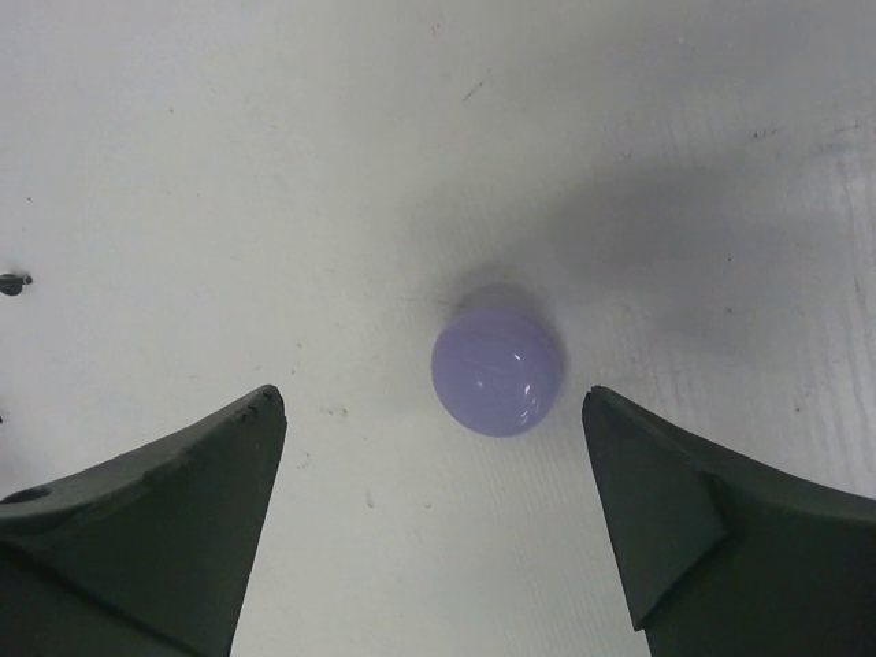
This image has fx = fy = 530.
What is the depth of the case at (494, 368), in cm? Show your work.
Real size ≈ 4.8 cm
Opposite edges: (449, 323), (543, 417)
Size in pixels = √((543 − 449)² + (417 − 323)²) = 133 px
Depth = focal length × real size ÷ size in pixels = 530 × 4.8 ÷ 133 = 19.1 cm
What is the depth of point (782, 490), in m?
0.079
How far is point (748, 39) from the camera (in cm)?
14.1
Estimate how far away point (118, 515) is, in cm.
7.2
